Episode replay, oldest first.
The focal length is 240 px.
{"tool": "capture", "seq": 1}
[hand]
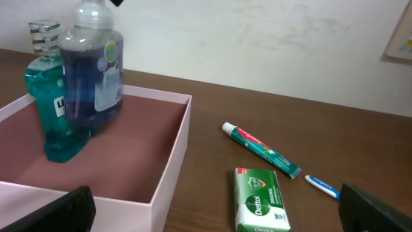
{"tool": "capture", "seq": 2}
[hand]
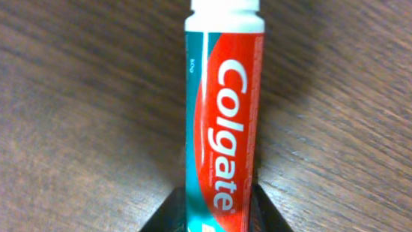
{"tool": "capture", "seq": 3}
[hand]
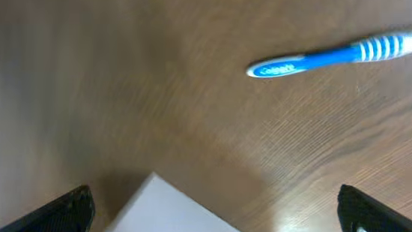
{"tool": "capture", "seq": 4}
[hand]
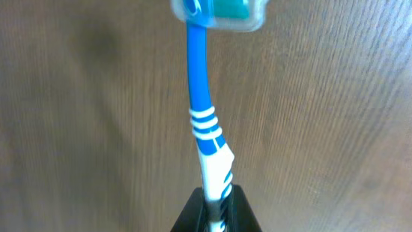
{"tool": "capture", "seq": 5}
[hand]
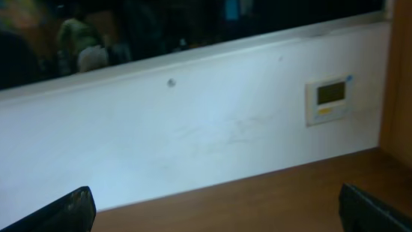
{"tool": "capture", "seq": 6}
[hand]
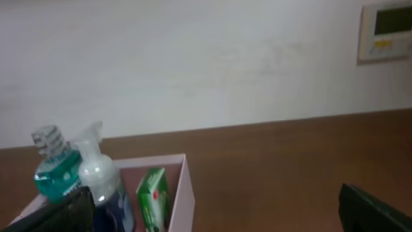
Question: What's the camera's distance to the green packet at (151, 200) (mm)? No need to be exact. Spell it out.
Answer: Three hundred thirteen millimetres.

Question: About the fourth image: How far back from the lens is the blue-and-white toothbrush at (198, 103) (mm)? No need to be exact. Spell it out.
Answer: Seventy-nine millimetres.

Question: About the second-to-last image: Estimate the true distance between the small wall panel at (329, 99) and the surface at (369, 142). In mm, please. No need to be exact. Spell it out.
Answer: Two hundred twenty-two millimetres.

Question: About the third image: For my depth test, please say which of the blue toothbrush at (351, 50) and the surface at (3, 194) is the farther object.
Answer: The surface at (3, 194).

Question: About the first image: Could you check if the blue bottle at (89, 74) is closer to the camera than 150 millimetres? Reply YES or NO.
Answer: NO.

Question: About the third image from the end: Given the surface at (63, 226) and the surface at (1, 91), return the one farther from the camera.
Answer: The surface at (63, 226).

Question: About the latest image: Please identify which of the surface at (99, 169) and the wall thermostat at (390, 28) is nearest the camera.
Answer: The surface at (99, 169).

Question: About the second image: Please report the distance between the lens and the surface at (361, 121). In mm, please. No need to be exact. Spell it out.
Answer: Ninety millimetres.

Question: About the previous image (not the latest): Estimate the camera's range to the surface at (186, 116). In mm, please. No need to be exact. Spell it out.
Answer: Six hundred forty-three millimetres.

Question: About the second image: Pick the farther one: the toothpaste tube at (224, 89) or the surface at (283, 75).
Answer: The surface at (283, 75).

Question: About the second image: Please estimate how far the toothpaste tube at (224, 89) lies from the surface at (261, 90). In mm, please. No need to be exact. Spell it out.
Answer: Twenty-seven millimetres.

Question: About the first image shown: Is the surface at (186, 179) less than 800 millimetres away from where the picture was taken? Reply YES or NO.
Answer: YES.

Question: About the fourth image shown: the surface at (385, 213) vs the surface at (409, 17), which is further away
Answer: The surface at (385, 213).

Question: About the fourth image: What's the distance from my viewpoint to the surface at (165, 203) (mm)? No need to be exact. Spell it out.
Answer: Two hundred twenty-five millimetres.

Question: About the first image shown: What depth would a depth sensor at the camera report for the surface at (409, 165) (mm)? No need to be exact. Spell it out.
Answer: Four hundred twenty-four millimetres.

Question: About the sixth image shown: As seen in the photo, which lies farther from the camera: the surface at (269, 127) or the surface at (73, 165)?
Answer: The surface at (269, 127).

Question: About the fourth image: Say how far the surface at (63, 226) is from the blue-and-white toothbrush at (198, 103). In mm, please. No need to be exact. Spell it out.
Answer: Two hundred fifty-four millimetres.

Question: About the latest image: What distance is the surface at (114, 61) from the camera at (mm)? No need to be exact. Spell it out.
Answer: Six hundred twelve millimetres.

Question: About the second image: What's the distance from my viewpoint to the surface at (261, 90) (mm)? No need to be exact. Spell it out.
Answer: Eighty-six millimetres.

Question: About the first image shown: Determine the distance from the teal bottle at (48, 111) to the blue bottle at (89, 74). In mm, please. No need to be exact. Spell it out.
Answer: Seventy-seven millimetres.

